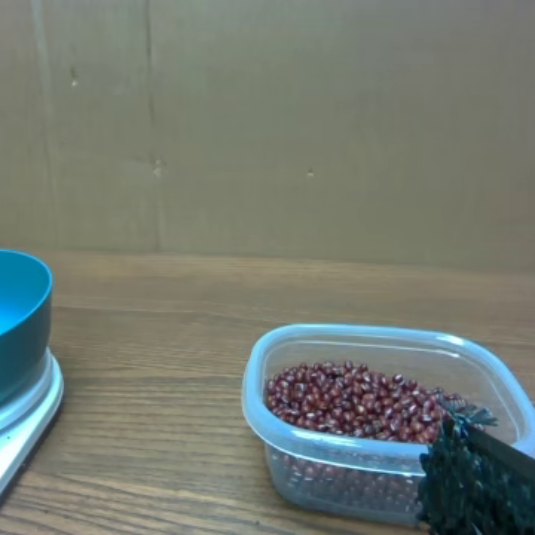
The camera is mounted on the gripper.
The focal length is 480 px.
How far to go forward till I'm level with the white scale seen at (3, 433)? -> 17.4 cm or so.
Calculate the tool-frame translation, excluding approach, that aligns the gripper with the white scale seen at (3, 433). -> Move 13.3 cm left and 16.6 cm down.
